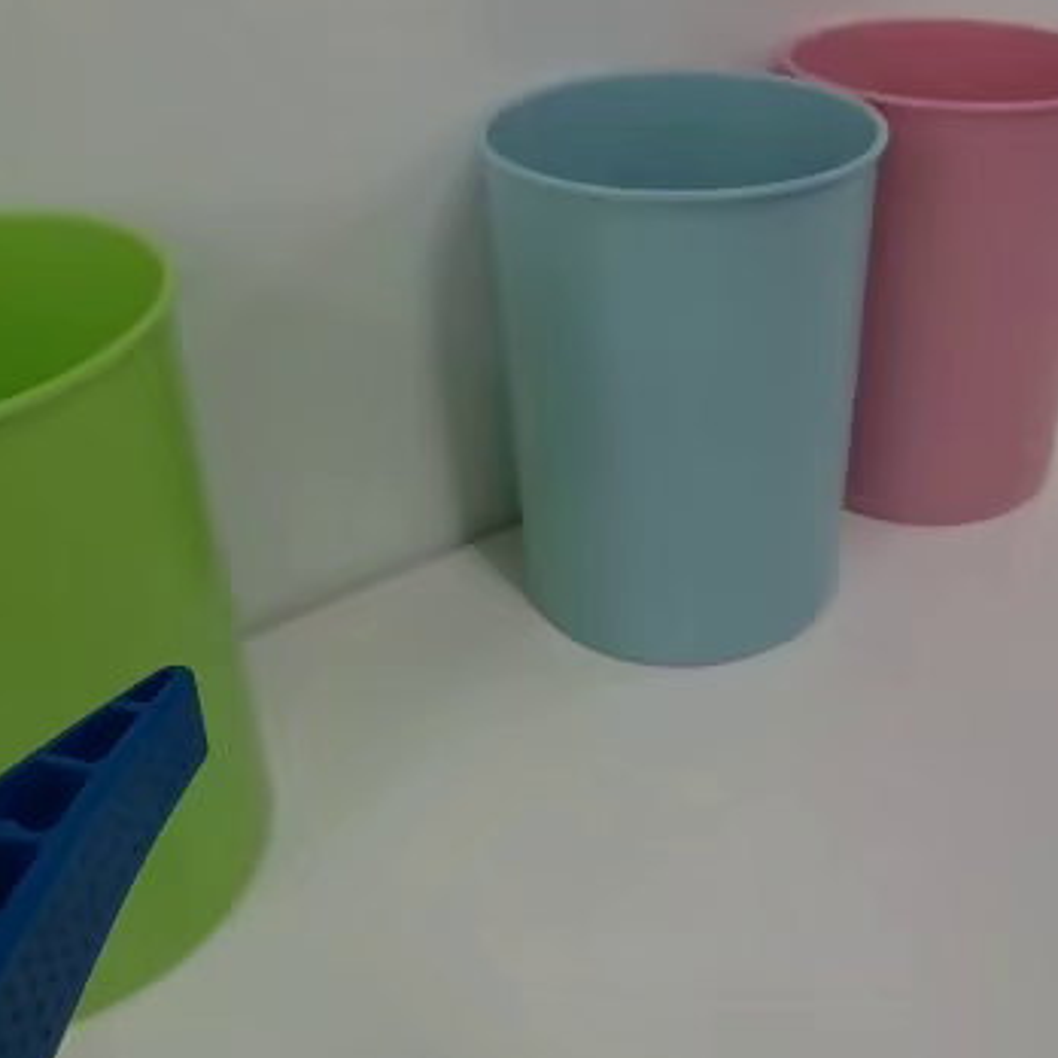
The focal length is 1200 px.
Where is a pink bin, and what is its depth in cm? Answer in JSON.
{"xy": [971, 262], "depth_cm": 54.6}
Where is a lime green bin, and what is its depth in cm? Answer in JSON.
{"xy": [44, 597], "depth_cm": 32.6}
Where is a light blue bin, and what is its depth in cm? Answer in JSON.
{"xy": [685, 354], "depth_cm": 45.4}
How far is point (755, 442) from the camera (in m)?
0.48
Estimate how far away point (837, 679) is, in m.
0.52
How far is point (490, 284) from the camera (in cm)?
56.2
